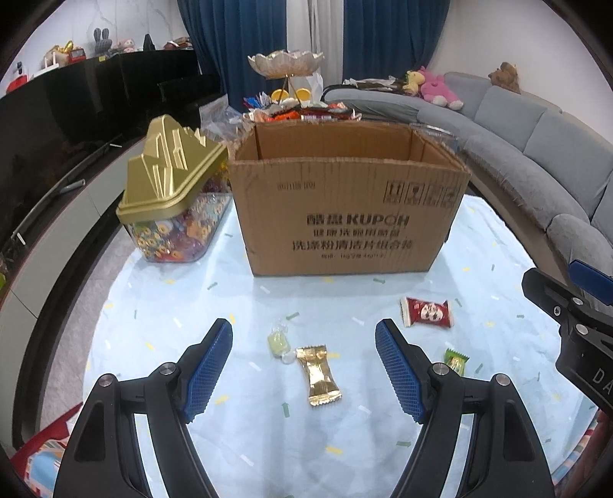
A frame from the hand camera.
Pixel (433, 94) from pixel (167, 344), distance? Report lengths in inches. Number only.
99.9

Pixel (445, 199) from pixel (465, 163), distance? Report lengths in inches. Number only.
49.8

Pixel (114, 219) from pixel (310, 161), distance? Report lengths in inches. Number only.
55.8

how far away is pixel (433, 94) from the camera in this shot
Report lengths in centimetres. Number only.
155.9

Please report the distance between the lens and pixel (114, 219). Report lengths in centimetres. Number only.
103.7

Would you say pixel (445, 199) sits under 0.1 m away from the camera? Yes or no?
No

